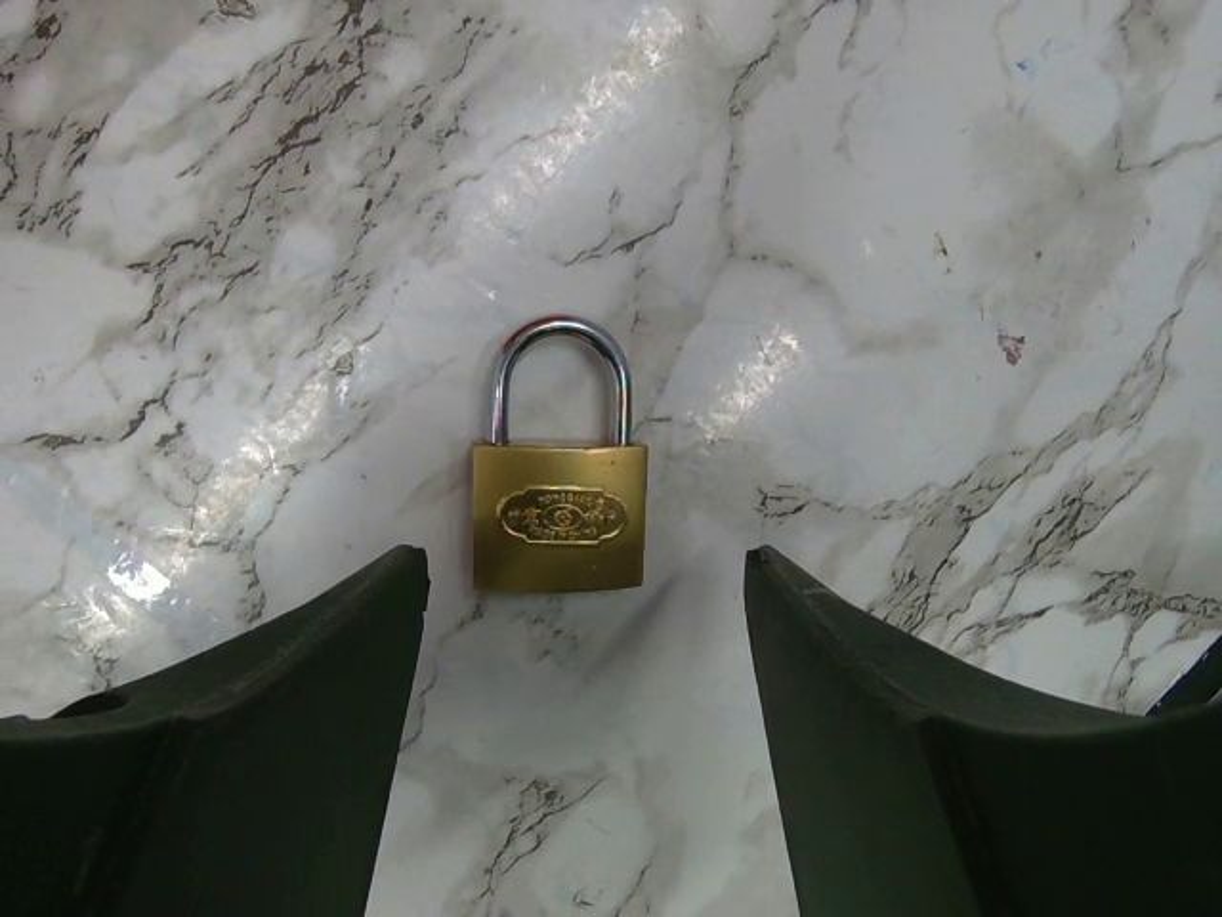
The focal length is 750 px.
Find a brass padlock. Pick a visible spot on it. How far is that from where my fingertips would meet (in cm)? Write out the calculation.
Where the fingertips would meet: pixel (584, 562), depth ≈ 14.9 cm
Brass padlock: pixel (558, 507), depth ≈ 15.6 cm
Ahead = object depth - fingertip depth = 15.6 - 14.9 = 0.7 cm
Right of the fingertips ≈ -0.6 cm
Down from the fingertips ≈ -1.0 cm
Distance = sqrt(ahead^2 + right^2 + down^2) = sqrt(0.7^2 + (-0.6)^2 + (-1.0)^2) = 1.4 cm
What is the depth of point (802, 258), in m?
0.17
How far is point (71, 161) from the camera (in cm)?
14.0
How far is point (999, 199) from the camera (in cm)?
17.5
